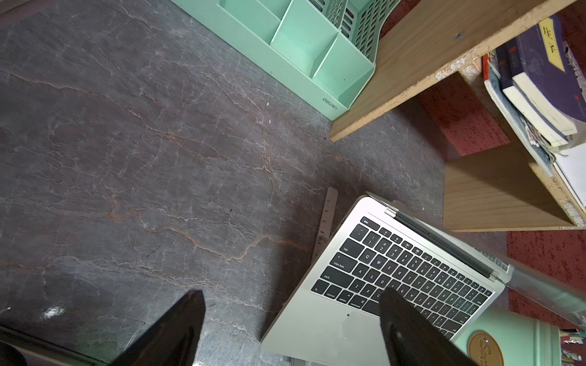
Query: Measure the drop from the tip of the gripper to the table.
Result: I'd estimate 181 millimetres.
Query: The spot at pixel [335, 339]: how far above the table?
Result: It's 39 millimetres up.
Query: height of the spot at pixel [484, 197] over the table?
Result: Its height is 86 millimetres.
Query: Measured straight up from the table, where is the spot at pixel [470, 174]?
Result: It's 62 millimetres up.
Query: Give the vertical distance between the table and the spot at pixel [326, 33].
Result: It's 76 millimetres up.
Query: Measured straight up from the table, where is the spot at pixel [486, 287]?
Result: Its height is 132 millimetres.
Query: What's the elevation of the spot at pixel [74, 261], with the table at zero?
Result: It's 0 millimetres up.
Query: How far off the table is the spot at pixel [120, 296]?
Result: It's 0 millimetres up.
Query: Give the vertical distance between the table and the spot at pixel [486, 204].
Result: It's 90 millimetres up.
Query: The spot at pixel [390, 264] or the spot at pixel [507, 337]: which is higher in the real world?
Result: The spot at pixel [507, 337] is higher.
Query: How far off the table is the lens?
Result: It's 272 millimetres up.
